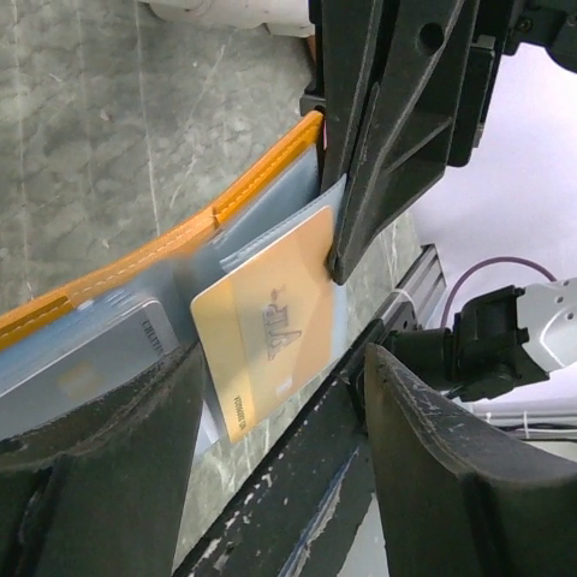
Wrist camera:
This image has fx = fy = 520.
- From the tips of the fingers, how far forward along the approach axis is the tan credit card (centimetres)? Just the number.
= 1.7
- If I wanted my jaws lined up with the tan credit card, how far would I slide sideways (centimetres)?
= left: 0.6
